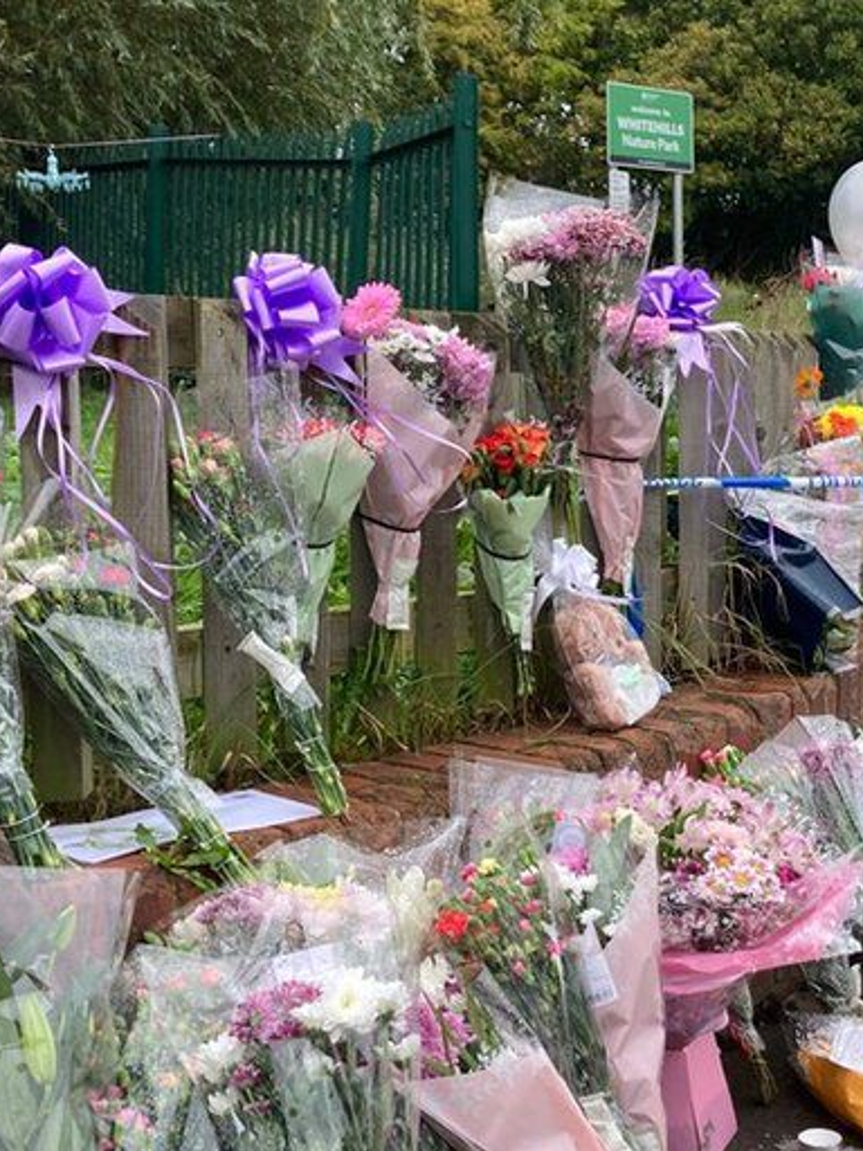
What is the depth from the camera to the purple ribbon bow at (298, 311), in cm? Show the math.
Opposite edges: (250, 255), (355, 384)
Actual size parallel to the image plane ~ 28.9 cm
Size in pixels = sqrt((355 - 250)**2 + (384 - 255)**2) = 166 px
Focal length ~ 1880 px
Depth = focal length * actual size / size in pixels = 1880 * 28.9 / 166 = 327.3 cm
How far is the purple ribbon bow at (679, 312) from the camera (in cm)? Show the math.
Opposite edges: (682, 265), (682, 374)
Actual size parallel to the image plane ~ 25.5 cm
Size in pixels = 374 - 265 = 109 px
Depth = focal length * actual size / size in pixels = 1880 * 25.5 / 109 = 439.8 cm
